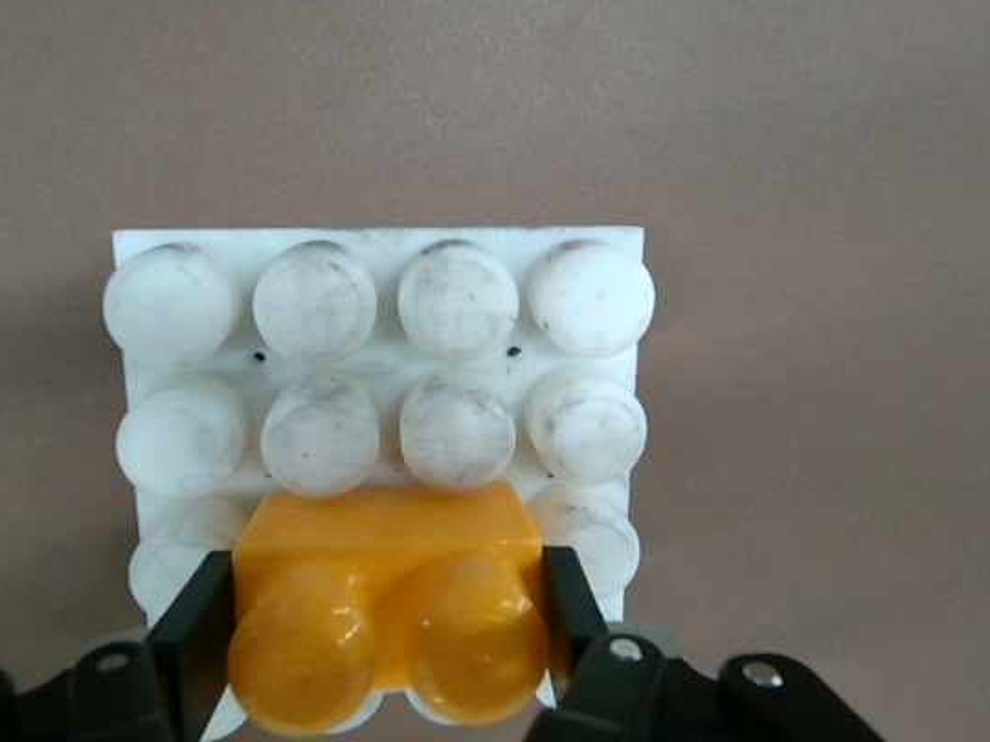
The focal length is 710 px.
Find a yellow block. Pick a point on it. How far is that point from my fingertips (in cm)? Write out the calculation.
Where the fingertips would meet: pixel (394, 578), depth ≈ 16.4 cm
Yellow block: pixel (406, 586), depth ≈ 14.0 cm
Forward = object depth - fingertip depth = 14.0 - 16.4 = -2.4 cm
Right of the fingertips ≈ 0.4 cm
Down from the fingertips ≈ -0.8 cm
Straight-line distance = √(forward² + right² + down²) = √((-2.4)² + 0.4² + (-0.8)²) = 2.6 cm
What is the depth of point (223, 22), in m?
0.163
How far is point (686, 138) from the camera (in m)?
0.177
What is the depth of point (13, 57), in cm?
16.0
